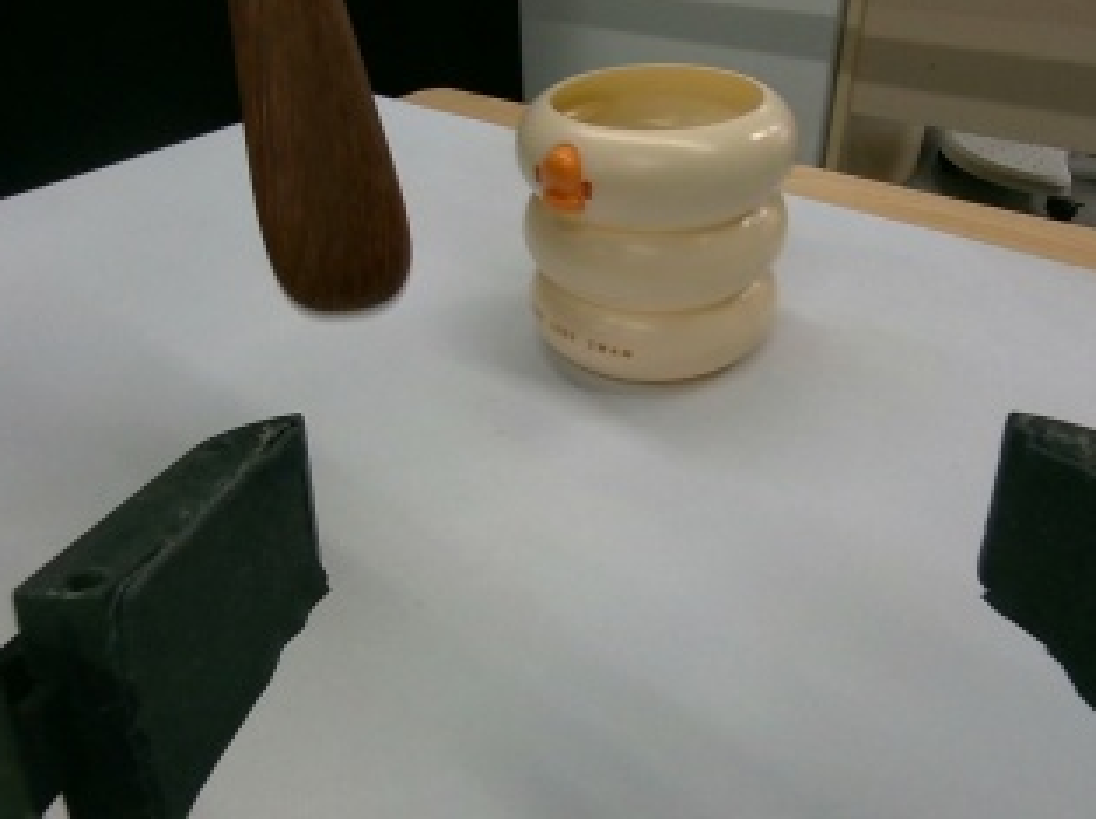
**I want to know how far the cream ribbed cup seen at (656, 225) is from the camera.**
25.6 centimeters

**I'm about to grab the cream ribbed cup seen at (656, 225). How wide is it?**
9.6 centimeters

